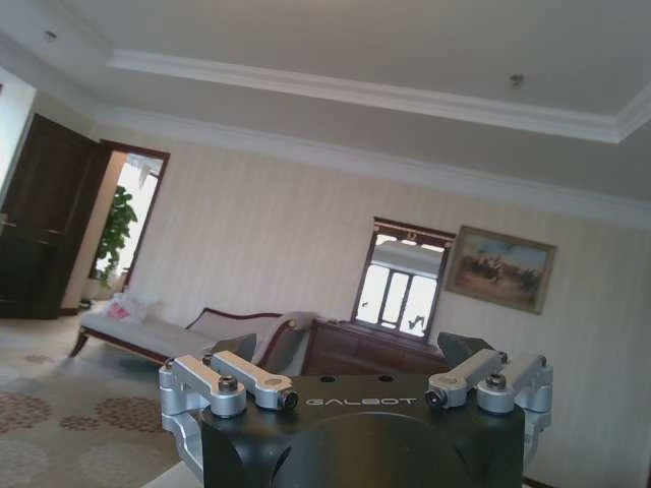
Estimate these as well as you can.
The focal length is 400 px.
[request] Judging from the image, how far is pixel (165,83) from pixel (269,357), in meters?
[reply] About 2.528 meters apart.
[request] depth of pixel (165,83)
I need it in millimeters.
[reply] 3522 millimeters.
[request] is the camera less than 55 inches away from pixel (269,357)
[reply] No.
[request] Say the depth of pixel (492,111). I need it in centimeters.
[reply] 275.8 centimeters.
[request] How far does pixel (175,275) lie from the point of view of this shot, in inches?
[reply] Roughly 162.0 inches.
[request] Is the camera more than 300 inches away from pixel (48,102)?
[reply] No.
